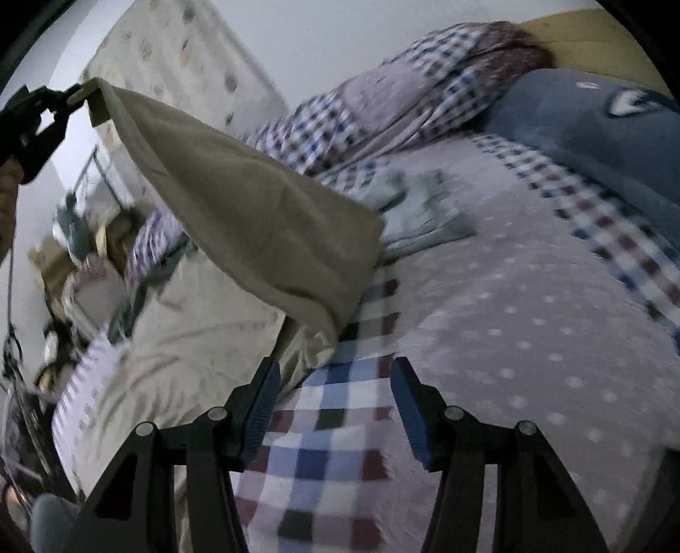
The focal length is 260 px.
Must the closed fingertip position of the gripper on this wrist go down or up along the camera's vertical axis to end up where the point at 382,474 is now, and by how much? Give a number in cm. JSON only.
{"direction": "down", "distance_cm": 7.5}

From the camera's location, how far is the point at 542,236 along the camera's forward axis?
0.734 feet

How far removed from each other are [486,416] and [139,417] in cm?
41.3

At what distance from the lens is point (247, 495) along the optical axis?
0.501ft

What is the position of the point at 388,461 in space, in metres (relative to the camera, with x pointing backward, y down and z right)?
(-0.142, 0.105, 0.034)

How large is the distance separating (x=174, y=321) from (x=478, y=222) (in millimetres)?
506

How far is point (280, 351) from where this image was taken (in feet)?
0.920

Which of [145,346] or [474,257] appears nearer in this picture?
[474,257]

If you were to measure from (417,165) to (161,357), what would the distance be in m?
0.636

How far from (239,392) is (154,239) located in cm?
111.5

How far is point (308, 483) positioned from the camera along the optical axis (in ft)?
0.485

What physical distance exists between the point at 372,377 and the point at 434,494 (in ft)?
0.363

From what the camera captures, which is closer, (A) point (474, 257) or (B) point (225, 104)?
(A) point (474, 257)

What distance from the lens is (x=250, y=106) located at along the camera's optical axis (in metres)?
0.951

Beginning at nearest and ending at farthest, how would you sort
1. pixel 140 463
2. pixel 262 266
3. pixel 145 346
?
pixel 140 463, pixel 262 266, pixel 145 346

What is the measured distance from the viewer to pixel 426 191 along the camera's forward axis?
341 millimetres

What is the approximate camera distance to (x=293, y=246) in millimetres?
212

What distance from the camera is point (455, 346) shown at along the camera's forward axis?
19.4 cm

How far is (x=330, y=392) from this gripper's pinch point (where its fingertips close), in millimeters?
97

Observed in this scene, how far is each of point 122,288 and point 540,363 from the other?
1.819m

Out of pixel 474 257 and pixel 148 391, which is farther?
pixel 148 391

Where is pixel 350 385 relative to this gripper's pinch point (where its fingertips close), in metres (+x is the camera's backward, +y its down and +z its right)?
(-0.083, 0.039, 0.011)

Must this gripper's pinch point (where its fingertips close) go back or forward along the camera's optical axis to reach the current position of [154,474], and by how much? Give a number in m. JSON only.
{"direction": "back", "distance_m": 0.081}

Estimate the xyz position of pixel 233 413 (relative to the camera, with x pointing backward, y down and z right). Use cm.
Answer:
(-7.7, 3.9, -3.4)

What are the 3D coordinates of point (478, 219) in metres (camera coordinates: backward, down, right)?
(-0.296, -0.098, 0.184)

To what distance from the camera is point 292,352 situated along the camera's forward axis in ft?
0.868

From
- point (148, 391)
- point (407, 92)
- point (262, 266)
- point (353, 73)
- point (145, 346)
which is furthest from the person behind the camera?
point (353, 73)
